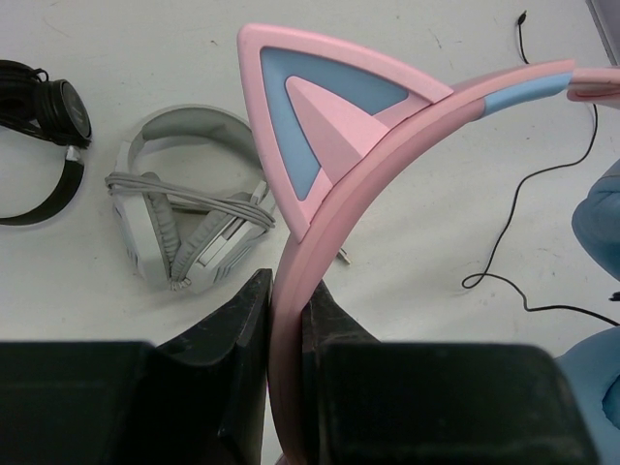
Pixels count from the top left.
Tell me the distance between the pink cat ear located at 329,127 and the small black headphones located at 44,136. Answer in centimetres. A rough figure will do. Leave out the unit. -> 41
Can you tell me which is farther away, the spot at 84,117 or the grey-white headphones located at 162,225? -> spot at 84,117
The spot at 596,374 or the spot at 315,71: which one is farther away from the camera? -> spot at 596,374
Hey, which is nearer the camera, the small black headphones located at 44,136 or the pink cat ear located at 329,127? -> pink cat ear
Checking: how far is the spot at 470,286 from my camera right now, in centimetres? A rough figure will do. Leave out the unit. -> 50
